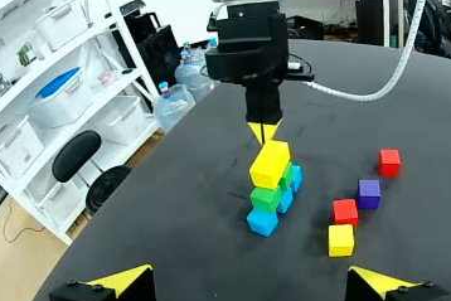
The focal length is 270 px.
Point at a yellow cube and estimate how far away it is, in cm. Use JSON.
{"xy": [268, 166], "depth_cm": 33.2}
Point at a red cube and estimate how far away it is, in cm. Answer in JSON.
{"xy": [344, 208], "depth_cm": 33.2}
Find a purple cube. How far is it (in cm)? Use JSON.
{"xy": [369, 195], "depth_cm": 33.3}
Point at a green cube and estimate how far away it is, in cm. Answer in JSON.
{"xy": [266, 199], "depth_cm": 33.6}
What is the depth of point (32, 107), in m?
1.187
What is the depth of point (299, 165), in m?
0.440
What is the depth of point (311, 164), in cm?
43.7
